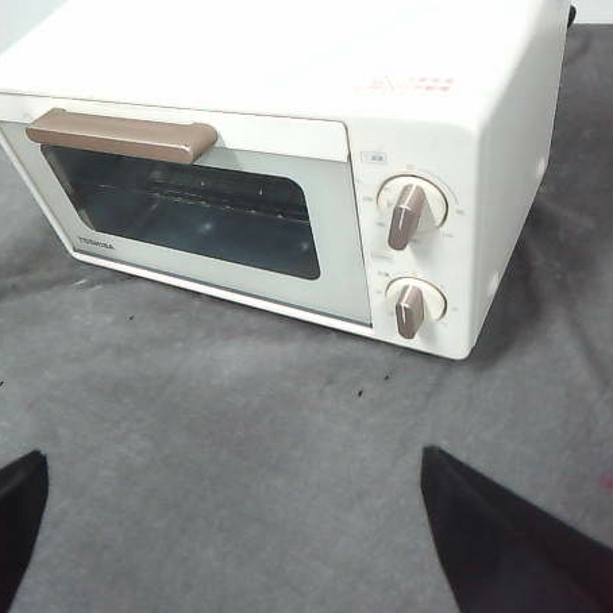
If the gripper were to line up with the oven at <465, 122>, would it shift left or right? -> Right.
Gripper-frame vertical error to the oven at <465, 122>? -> Up by 2.2 inches.
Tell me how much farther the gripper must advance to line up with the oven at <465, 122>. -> About 7.2 inches.
